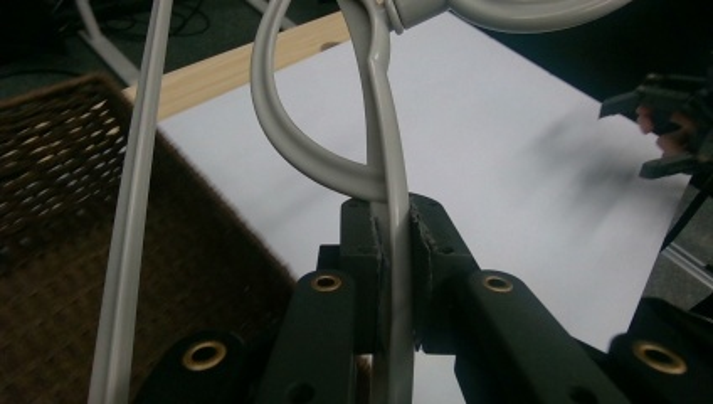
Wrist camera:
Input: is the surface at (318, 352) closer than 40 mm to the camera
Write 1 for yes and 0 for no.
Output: 0
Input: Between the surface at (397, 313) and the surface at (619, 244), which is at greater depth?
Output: The surface at (619, 244).
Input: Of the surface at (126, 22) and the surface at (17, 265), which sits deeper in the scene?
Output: The surface at (126, 22).
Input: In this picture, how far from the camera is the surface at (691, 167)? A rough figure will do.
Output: Approximately 361 mm.
